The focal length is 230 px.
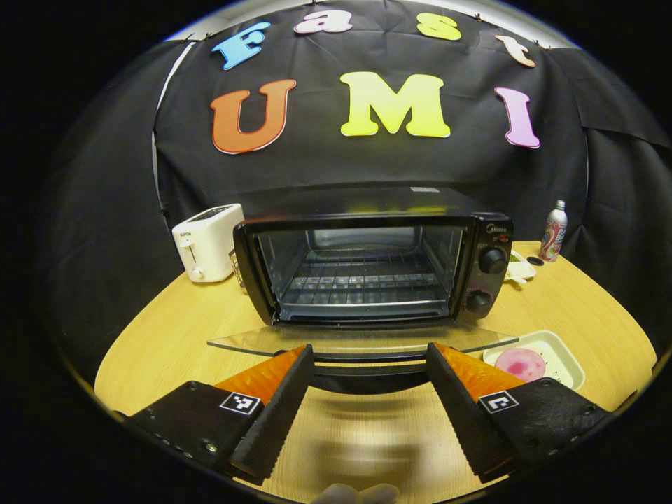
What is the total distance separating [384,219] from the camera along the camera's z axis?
0.208 m

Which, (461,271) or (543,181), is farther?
(543,181)

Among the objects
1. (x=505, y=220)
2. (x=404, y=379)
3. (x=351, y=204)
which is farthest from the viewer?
(x=351, y=204)

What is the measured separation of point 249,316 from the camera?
34.9 centimetres

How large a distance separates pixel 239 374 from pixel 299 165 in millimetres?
614

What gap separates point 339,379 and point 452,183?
0.653m

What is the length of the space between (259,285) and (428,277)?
0.798 ft

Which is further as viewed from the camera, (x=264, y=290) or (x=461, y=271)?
(x=264, y=290)

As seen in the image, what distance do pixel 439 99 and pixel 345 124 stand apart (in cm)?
31.7

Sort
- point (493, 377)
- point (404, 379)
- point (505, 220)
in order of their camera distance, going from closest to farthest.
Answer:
point (493, 377) < point (404, 379) < point (505, 220)

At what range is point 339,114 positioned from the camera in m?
0.535

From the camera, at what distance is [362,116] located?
533 millimetres

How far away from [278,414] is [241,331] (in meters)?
0.277

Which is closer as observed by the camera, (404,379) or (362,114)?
(404,379)

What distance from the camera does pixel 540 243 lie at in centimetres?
45.7

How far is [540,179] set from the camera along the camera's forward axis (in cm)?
50.1

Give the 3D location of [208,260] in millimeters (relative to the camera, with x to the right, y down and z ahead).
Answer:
(-275, 17, 425)

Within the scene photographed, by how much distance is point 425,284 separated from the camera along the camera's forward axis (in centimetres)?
30.6

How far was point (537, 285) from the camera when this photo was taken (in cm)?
30.2

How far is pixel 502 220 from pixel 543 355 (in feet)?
0.730

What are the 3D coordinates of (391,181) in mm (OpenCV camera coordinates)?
(152, -229, 593)

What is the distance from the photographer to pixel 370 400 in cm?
19.0

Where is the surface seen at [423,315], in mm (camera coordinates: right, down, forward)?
(111, 94, 263)
